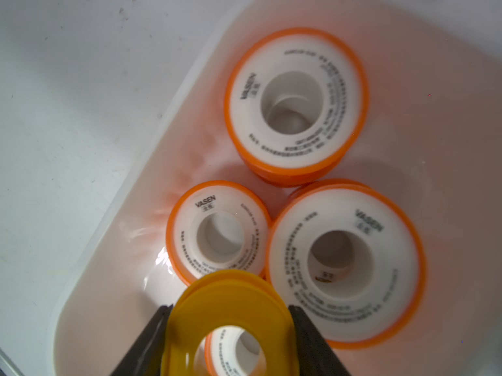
toward the sealing tape spool seen at (296, 100), the camera-relative depth direction for the yellow spool seen at (235, 299): farther
Toward the sealing tape spool seen at (296, 100), the yellow spool seen at (235, 299) must move in the image in this vertical direction: up.
